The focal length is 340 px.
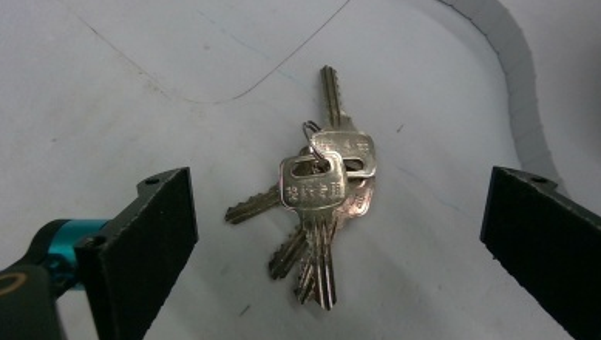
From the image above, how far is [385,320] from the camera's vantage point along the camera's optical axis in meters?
0.114

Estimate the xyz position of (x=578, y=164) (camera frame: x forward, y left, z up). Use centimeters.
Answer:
(11.7, -9.8, 0.2)

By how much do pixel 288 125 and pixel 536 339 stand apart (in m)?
0.115

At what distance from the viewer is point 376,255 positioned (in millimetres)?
120

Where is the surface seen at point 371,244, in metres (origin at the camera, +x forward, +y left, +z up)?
(0.121, -0.026, -0.027)

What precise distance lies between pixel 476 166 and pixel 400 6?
79 millimetres

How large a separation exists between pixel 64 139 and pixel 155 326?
0.080 m

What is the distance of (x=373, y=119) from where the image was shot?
135mm

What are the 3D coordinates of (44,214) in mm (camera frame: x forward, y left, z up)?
(122, 94, -16)

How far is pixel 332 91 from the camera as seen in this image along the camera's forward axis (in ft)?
0.445

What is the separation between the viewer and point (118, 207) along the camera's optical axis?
12.3 centimetres

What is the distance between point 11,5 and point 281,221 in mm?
155

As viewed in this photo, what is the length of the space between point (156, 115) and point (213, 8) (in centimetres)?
5.6

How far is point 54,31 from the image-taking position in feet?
0.477

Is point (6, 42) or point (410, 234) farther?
point (6, 42)

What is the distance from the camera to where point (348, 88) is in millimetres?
139

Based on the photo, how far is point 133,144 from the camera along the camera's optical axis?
0.429 ft

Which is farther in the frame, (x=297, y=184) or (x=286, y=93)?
(x=286, y=93)

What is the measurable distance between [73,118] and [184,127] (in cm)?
4.5

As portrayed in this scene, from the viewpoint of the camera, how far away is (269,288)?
11.6 cm
